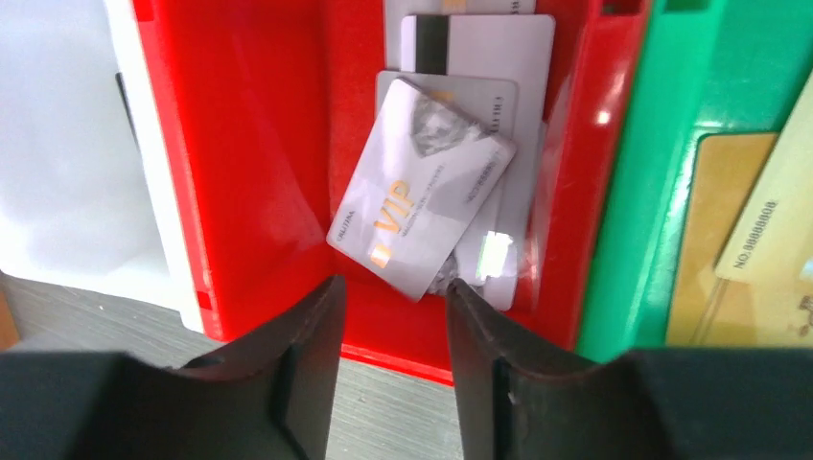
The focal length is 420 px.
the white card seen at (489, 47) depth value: 14.5 cm
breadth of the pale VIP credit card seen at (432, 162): 5.2 cm
